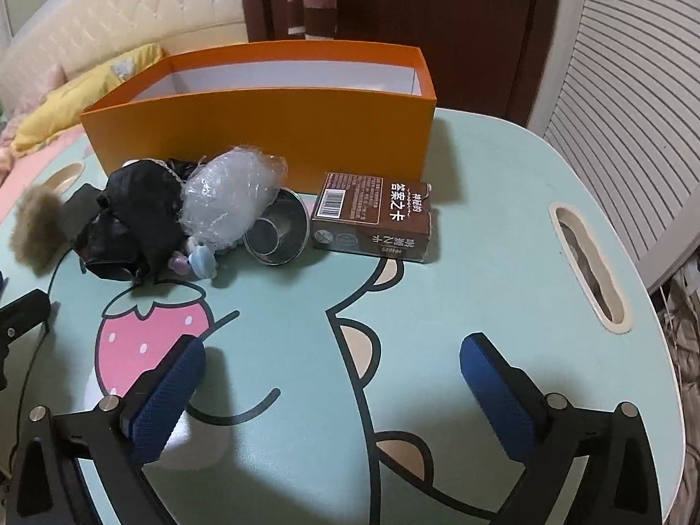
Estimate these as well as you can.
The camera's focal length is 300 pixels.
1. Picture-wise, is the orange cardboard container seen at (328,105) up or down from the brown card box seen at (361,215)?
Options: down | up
up
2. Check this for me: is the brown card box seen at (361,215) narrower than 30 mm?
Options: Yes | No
No
